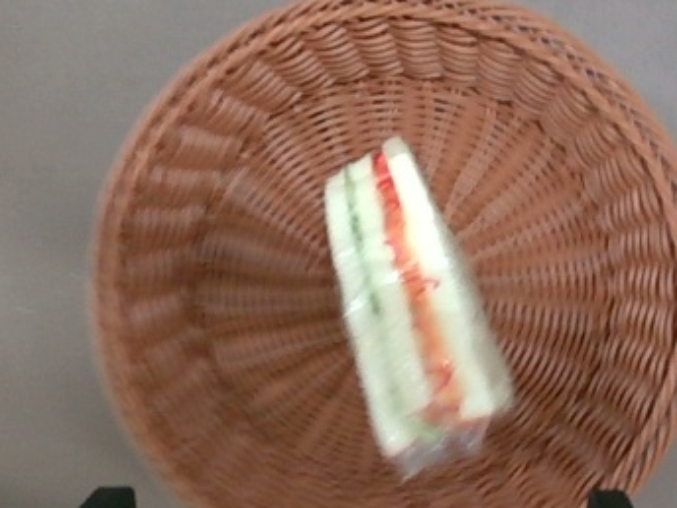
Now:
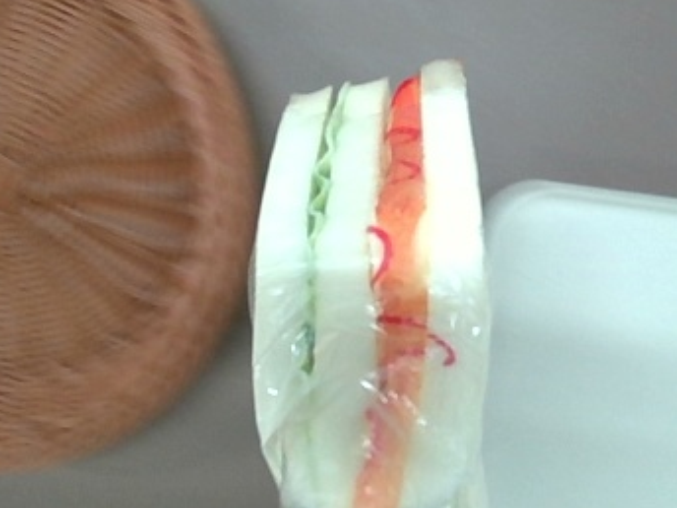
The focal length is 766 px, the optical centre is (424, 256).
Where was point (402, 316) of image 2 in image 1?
out of view
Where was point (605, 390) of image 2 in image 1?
out of view
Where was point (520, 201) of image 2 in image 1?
out of view
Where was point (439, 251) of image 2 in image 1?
out of view
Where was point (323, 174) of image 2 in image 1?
out of view
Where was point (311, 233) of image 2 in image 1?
out of view
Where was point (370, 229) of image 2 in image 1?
out of view
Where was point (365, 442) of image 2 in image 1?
out of view
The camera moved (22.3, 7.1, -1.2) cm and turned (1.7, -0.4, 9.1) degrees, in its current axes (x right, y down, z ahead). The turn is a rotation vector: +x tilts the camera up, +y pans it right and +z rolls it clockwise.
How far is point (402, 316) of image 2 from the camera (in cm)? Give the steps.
Match in image 1: out of view, so can't triangulate
Estimated depth ≈ 14.9 cm
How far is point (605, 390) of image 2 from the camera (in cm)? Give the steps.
Match in image 1: out of view, so can't triangulate
Estimated depth ≈ 43.2 cm
